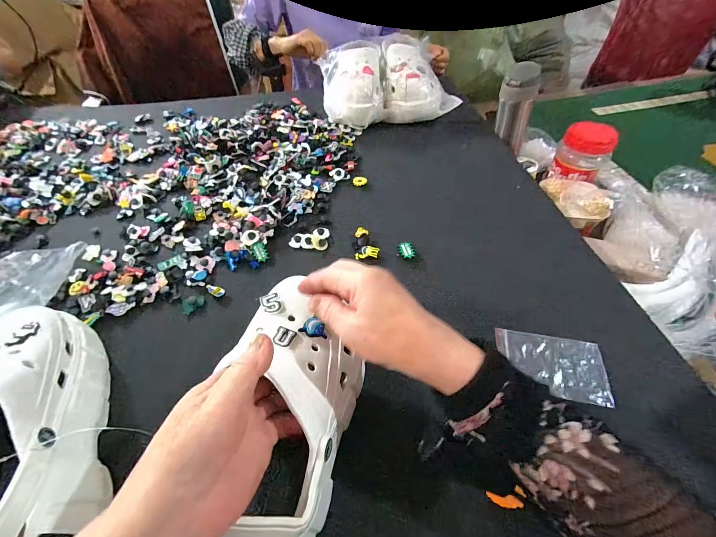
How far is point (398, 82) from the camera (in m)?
0.675
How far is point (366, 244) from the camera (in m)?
0.456
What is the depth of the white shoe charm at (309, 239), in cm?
47.5
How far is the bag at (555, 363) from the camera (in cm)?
34.6
